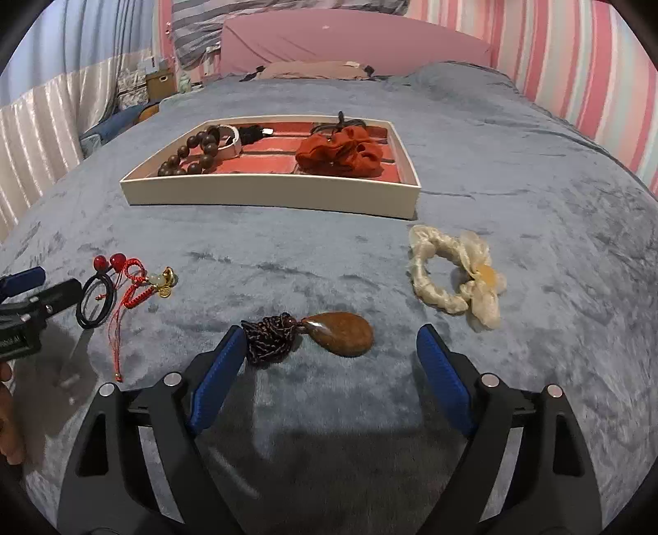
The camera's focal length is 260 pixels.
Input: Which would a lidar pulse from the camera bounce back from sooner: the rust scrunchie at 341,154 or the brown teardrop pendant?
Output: the brown teardrop pendant
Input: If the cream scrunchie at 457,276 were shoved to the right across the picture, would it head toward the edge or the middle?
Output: the edge
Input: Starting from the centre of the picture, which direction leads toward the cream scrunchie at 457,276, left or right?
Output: right
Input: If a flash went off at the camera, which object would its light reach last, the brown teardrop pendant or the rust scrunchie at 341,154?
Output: the rust scrunchie
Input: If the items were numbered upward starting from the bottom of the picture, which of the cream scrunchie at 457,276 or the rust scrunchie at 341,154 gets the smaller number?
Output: the cream scrunchie
